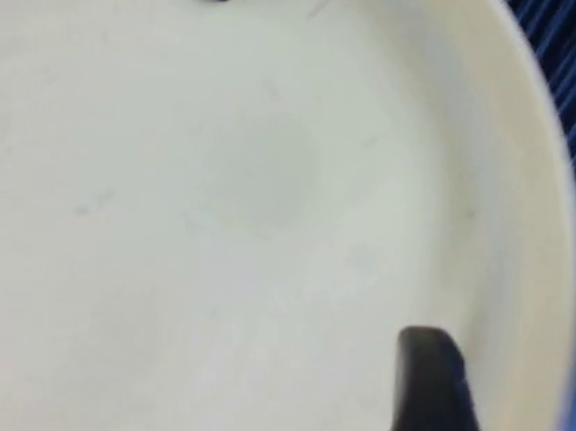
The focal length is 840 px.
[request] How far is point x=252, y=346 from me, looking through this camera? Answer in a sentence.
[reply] It's roughly 220 millimetres from the lens.
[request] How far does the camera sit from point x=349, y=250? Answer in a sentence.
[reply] It's 218 millimetres away.
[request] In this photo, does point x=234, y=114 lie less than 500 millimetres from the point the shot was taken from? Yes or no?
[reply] Yes.
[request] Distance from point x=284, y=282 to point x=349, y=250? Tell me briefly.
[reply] 19 millimetres or so.
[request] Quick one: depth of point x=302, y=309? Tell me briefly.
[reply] 219 millimetres, roughly.
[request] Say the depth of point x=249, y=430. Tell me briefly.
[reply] About 222 millimetres from the camera.
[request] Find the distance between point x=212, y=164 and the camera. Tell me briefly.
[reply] Somewhere near 215 millimetres.
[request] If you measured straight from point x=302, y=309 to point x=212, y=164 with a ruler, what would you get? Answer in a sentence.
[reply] They're about 44 millimetres apart.
